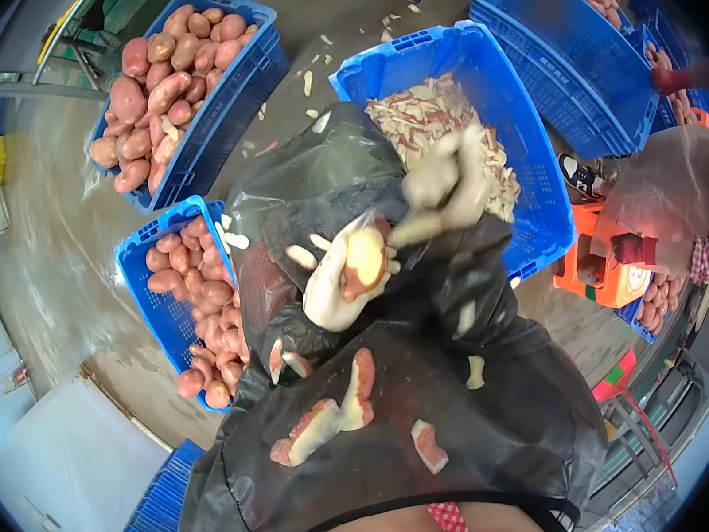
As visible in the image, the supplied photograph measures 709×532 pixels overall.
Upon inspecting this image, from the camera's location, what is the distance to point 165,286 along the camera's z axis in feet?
2.04

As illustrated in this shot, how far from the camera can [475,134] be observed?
20.9 cm

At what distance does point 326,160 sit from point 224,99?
406 millimetres

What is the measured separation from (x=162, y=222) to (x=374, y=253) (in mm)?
521

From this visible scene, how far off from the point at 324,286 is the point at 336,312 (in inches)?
1.50

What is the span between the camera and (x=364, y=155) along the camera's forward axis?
0.33 meters

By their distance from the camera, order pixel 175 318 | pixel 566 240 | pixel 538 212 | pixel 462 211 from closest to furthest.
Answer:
1. pixel 462 211
2. pixel 566 240
3. pixel 538 212
4. pixel 175 318

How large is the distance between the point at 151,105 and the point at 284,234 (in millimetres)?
443

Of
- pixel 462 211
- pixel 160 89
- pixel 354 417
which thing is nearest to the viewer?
pixel 354 417

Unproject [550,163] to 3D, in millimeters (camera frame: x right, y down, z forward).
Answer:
(450, -228, 467)

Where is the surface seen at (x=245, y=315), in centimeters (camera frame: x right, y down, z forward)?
(-17.6, 8.1, 41.3)

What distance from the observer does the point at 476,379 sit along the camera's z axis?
0.22 metres

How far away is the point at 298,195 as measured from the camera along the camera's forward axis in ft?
1.25

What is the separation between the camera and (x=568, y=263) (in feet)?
2.42

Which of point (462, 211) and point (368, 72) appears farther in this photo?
point (368, 72)

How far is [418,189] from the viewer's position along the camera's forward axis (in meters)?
0.24

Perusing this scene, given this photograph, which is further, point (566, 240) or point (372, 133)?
point (566, 240)

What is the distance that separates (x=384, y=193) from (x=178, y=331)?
0.76m

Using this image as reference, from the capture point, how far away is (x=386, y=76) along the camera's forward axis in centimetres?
53.8

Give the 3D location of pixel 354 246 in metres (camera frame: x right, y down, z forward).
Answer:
(0.000, -0.022, 0.296)

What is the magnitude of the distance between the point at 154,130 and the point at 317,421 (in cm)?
66.0

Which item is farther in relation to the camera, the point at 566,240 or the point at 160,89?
the point at 566,240

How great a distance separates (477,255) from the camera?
269mm
